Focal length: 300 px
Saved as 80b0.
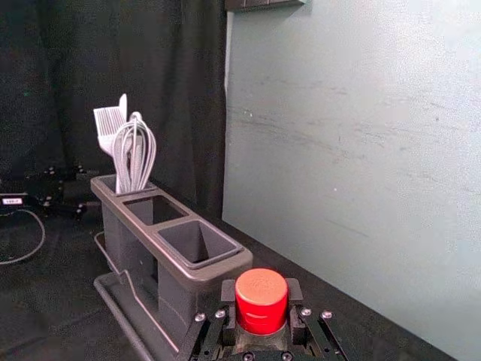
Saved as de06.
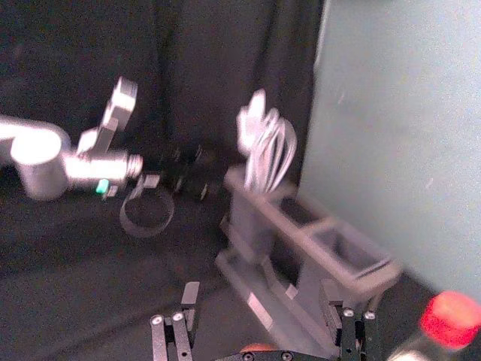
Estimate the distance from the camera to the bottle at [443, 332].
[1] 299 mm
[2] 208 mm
[2]
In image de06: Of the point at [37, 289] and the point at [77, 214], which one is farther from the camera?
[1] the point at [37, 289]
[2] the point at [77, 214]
[2]
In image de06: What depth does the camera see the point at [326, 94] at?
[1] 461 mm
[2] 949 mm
[2]
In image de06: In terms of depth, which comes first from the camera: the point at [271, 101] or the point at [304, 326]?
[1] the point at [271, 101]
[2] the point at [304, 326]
[2]
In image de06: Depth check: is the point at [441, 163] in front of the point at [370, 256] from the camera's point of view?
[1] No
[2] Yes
[1]
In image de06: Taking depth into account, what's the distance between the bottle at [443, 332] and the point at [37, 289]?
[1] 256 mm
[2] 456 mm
[2]
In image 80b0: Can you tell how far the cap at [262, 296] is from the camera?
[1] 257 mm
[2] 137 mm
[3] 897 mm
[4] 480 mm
[2]
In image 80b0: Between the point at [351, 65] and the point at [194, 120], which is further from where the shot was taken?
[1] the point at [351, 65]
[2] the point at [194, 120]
[2]
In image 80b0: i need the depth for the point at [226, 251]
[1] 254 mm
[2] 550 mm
[1]
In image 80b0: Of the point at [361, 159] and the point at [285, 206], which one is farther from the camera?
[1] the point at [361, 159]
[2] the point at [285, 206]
[2]
